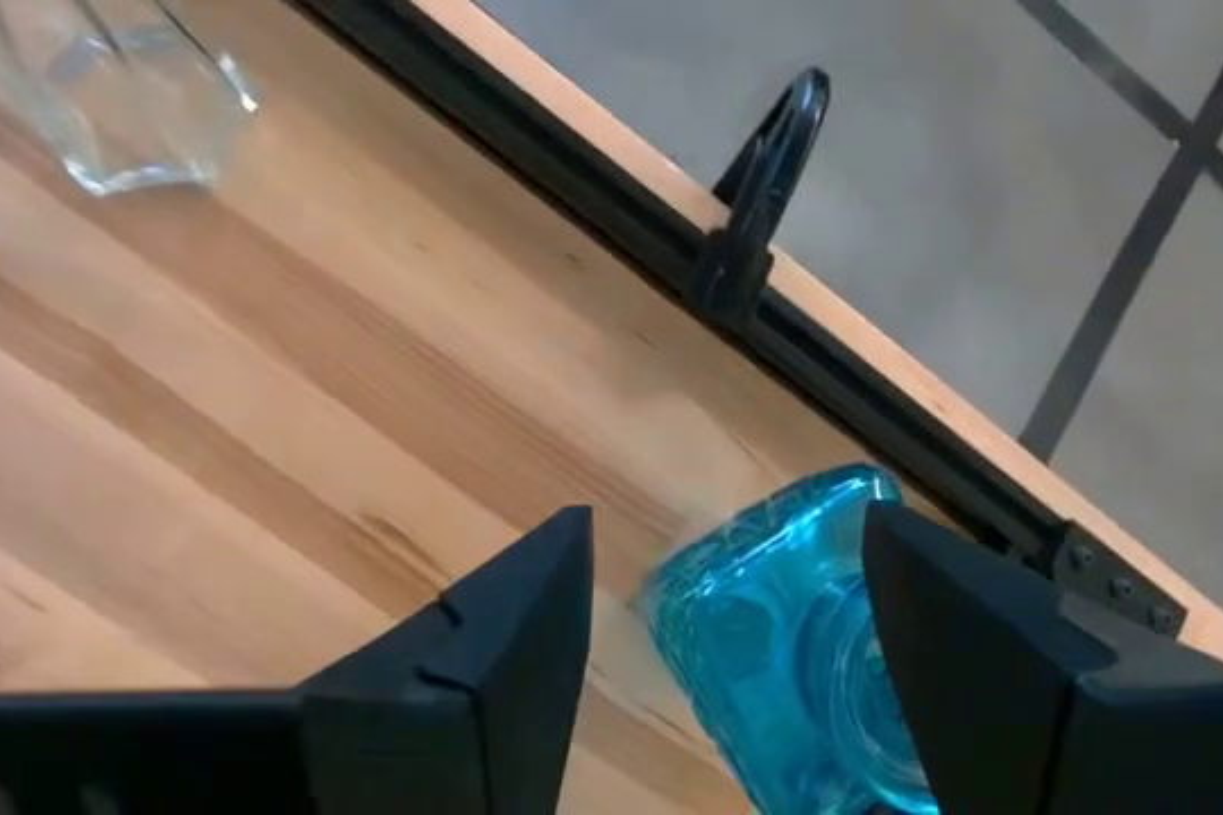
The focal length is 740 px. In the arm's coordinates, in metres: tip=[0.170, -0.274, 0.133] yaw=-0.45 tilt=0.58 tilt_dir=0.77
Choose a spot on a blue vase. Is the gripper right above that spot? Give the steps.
Blue vase: at (807, 646)
Where the gripper would land: (597, 538)
Offset right in the picture ≈ 0.039 m
Offset up in the picture ≈ -0.026 m
Picture right, in the arm's axes = (cos(yaw), sin(yaw)) = (cos(-0.45), sin(-0.45)) = (0.900, -0.435)
Picture up, in the arm's axes = (-sin(yaw), cos(yaw)) = (0.435, 0.900)
Move = offset right × picture right + offset up × picture up = 0.039 × (0.900, -0.435) + (-0.026) × (0.435, 0.900) = (0.024, -0.040) m
New position = tip + move = (0.170, -0.274) + (0.024, -0.040) = (0.194, -0.314) m
Length of the move = √(0.024² + (-0.040)²) = 0.047 m
Lined up (within 0.02 m)? 0.047 ≥ 0.02, so no
